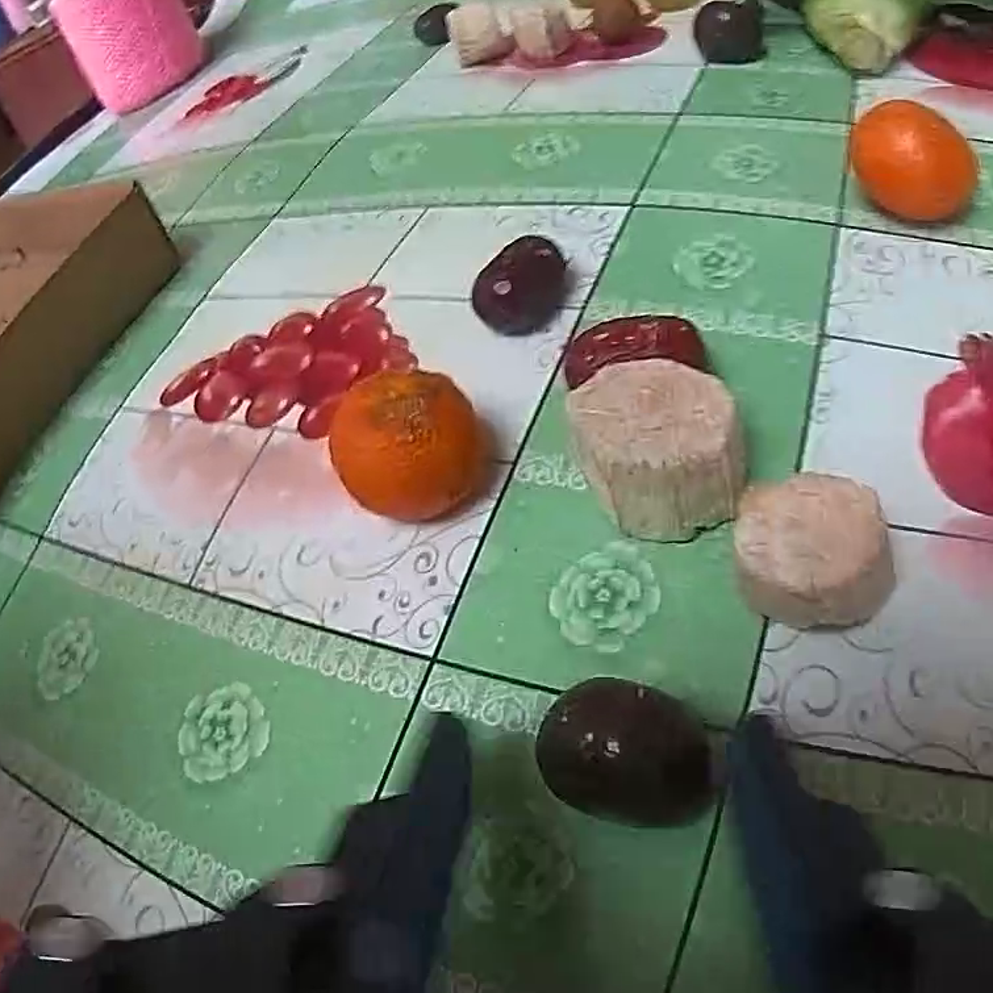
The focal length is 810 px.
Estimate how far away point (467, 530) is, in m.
0.163
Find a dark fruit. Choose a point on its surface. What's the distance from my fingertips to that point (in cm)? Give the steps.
Where the fingertips would meet: at (598, 748), depth ≈ 12.9 cm
Dark fruit: at (521, 286), depth ≈ 18.5 cm
Ahead = object depth − fingertip depth = 18.5 − 12.9 = 5.6 cm
Right of the fingertips ≈ -1.8 cm
Down from the fingertips ≈ -9.3 cm
Total distance = √(ahead² + right² + down²) = √(5.6² + (-1.8)² + (-9.3)²) = 11.0 cm
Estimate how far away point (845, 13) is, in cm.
23.5
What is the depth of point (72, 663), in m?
0.162
